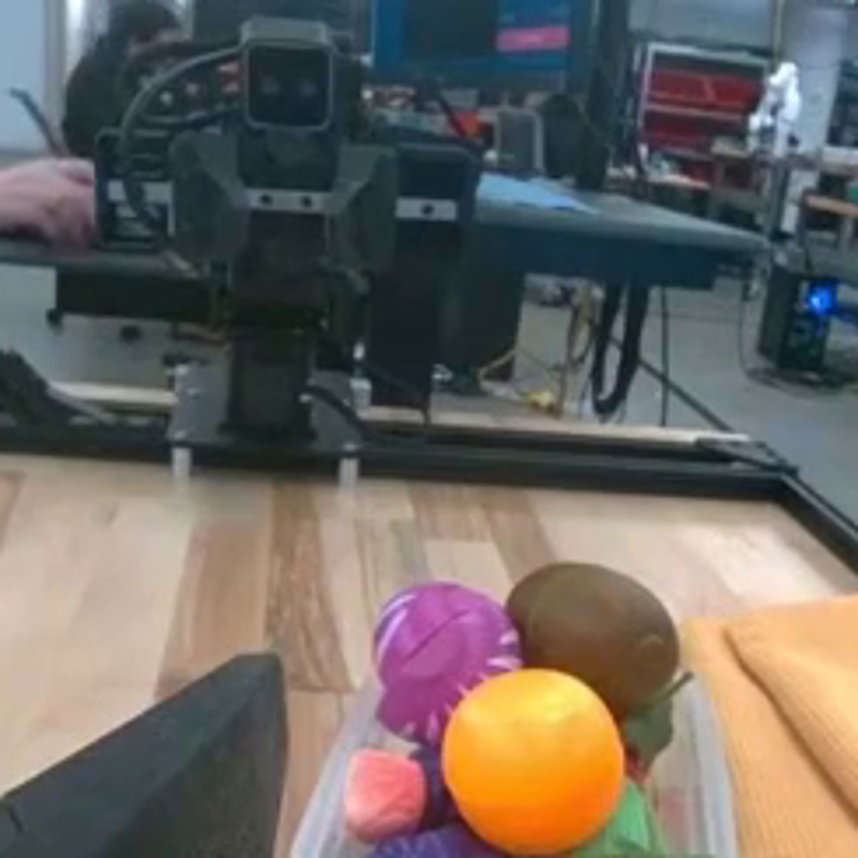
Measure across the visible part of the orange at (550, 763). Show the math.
Actual span ~ 5.1 cm
Endpoints: (443, 763), (621, 763)
Span in the image = 621 - 443 = 178 px
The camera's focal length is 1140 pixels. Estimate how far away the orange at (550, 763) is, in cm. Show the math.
Distance from the camera = focal length * actual span / span in the image = 1140 * 5.1 / 178 = 32.7 cm
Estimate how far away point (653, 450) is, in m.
0.858
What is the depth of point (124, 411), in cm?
78.1
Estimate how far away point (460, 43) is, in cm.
115.4
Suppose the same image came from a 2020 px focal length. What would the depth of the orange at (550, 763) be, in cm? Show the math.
Distance from the camera = focal length * actual span / span in the image = 2020 * 5.1 / 178 = 57.9 cm
